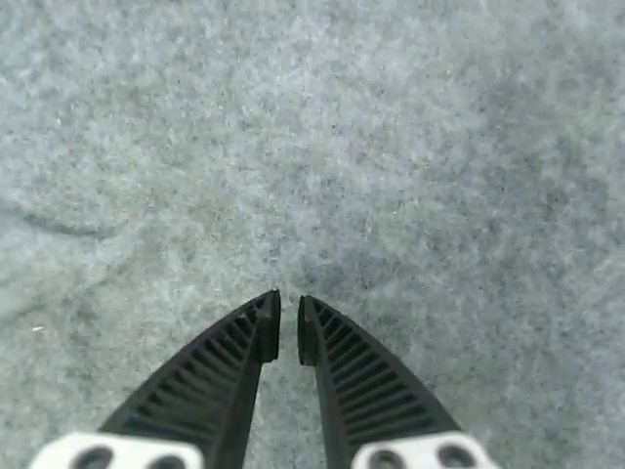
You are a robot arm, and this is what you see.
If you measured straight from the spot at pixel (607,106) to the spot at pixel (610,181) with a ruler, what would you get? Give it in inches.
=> approx. 1.0 in
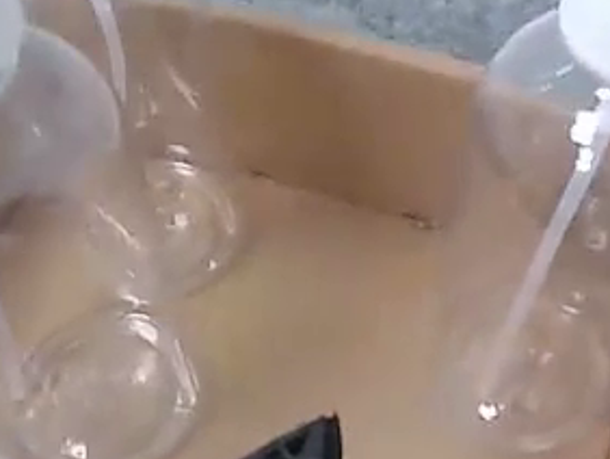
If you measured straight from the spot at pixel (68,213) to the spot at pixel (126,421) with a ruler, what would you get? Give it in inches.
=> approx. 2.4 in
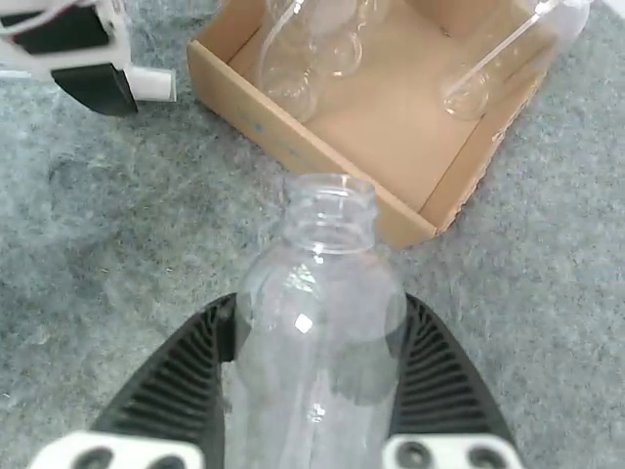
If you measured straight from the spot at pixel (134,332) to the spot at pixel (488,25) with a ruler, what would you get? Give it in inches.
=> approx. 11.2 in
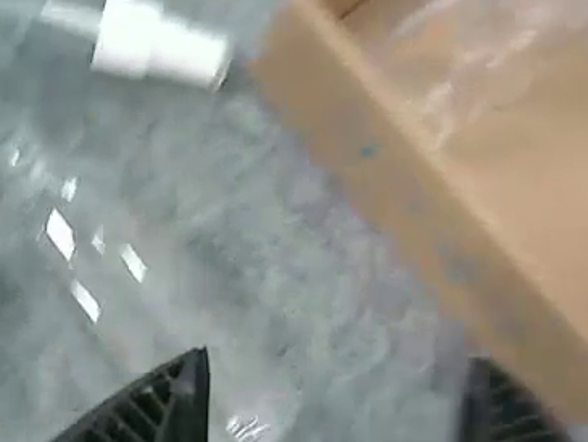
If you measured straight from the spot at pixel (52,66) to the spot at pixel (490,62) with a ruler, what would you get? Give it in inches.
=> approx. 6.4 in
